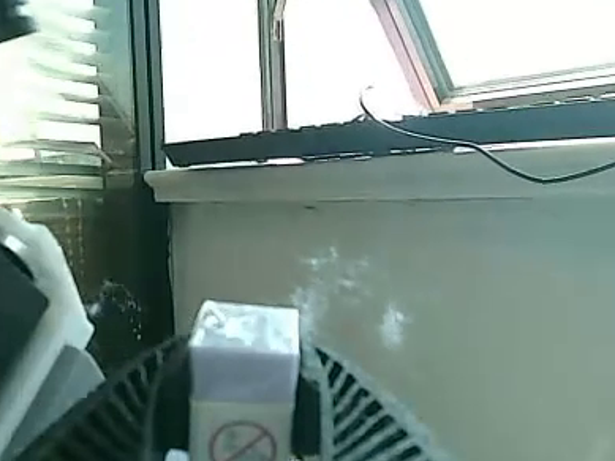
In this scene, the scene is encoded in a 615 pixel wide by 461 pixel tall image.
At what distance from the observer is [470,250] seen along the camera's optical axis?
490 mm

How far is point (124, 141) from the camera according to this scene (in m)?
0.73

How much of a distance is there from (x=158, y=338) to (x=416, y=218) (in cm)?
34.4

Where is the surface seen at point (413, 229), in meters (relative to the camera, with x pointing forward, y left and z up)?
(0.521, -0.077, 0.001)

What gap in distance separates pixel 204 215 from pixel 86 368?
0.56 metres

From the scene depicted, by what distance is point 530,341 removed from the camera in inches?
18.34

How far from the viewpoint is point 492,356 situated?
48.6cm

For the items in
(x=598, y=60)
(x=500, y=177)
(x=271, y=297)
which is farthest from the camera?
(x=598, y=60)

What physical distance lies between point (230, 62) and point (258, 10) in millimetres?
80

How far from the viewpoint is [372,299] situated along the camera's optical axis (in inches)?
21.90

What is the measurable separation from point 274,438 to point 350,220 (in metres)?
0.45

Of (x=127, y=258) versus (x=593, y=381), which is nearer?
(x=593, y=381)

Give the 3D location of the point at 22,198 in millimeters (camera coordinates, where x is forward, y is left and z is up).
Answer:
(673, 272, 31)

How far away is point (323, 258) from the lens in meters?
0.59

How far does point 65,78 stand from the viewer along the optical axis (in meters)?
0.70

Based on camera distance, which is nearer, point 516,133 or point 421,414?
point 516,133

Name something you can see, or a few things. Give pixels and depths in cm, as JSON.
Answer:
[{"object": "white sill", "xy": [280, 180], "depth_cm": 56.4}]

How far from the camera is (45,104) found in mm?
688
